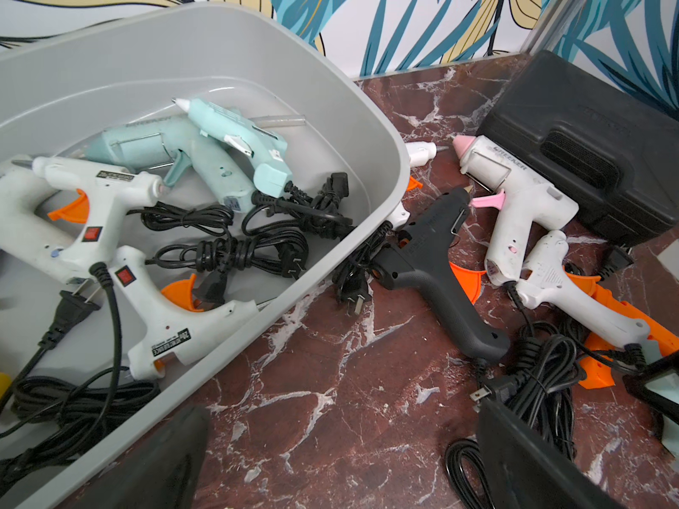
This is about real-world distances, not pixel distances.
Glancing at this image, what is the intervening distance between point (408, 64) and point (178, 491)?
1.888 feet

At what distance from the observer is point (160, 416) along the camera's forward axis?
157mm

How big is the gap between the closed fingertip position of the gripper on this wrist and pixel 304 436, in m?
0.17

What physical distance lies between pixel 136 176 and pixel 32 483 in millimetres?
225

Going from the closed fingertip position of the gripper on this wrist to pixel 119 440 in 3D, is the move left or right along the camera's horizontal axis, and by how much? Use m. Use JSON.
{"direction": "left", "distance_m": 0.115}

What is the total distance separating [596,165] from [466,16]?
0.30 m

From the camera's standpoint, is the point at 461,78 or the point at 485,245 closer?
the point at 485,245

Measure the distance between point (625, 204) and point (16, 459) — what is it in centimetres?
57.2

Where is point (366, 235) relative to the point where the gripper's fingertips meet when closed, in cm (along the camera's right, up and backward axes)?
(2.0, 6.4, -12.4)

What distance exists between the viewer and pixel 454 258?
0.33m

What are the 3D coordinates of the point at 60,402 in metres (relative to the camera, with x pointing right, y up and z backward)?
(-0.203, -0.101, -0.209)

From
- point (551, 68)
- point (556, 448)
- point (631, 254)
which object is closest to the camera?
point (556, 448)

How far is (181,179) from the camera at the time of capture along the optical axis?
318 millimetres

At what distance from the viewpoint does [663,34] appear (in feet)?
1.32

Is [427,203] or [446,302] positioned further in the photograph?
[427,203]

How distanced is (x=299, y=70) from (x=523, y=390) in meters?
0.38

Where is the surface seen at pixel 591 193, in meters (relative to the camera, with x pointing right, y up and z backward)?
(0.298, 0.068, -0.333)

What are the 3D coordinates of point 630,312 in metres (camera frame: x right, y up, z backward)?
(0.303, -0.057, -0.293)

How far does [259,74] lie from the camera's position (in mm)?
367

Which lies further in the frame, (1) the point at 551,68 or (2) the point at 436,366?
(1) the point at 551,68

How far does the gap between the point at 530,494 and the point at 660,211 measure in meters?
0.39

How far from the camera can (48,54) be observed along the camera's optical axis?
0.871 feet

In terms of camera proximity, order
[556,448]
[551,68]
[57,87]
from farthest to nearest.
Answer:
1. [551,68]
2. [57,87]
3. [556,448]

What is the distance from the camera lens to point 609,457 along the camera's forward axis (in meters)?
0.26

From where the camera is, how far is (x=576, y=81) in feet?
1.27

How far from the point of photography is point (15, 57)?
25.4 cm

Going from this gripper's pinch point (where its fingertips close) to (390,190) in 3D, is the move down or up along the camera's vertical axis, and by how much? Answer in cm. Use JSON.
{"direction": "up", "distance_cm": 10.3}
